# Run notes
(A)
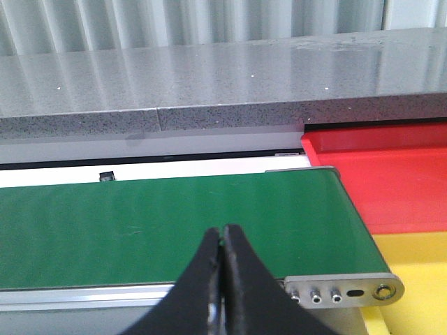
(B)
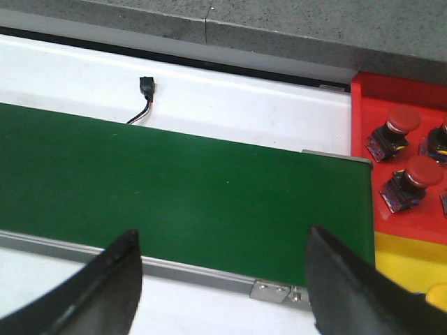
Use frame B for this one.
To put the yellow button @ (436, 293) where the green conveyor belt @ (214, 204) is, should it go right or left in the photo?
left
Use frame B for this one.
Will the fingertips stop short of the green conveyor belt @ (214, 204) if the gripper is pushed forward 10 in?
no
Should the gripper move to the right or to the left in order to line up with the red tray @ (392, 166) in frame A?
right
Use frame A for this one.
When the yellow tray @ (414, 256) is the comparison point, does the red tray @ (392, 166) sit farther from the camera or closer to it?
farther
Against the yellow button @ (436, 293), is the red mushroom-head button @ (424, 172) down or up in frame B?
up
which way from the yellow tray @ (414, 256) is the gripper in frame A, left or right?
left
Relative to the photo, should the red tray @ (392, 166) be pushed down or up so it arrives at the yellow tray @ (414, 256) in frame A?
down
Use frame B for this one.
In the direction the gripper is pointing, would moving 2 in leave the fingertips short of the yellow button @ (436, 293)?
yes
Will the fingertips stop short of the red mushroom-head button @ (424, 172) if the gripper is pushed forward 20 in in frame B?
no
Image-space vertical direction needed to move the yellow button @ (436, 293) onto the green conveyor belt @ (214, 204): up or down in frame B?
up
